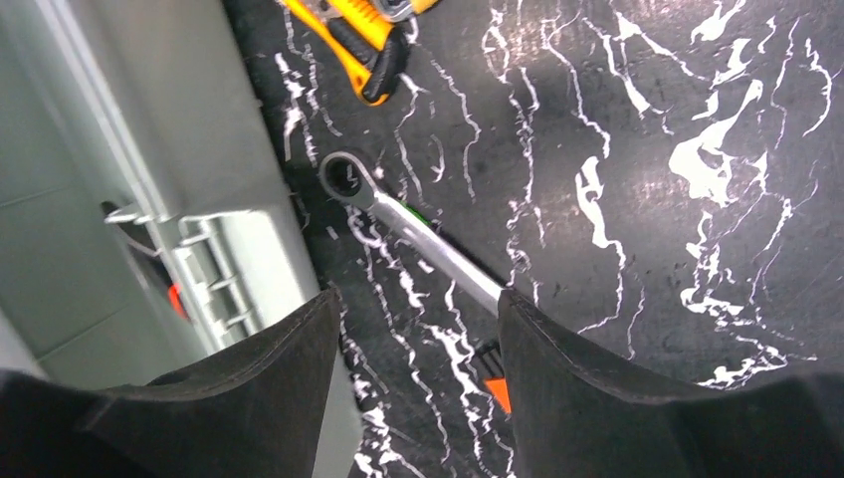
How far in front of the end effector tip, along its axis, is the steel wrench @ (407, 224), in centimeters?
That'd be 10.2 cm.
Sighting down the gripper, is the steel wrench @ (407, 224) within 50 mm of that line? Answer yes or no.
No.
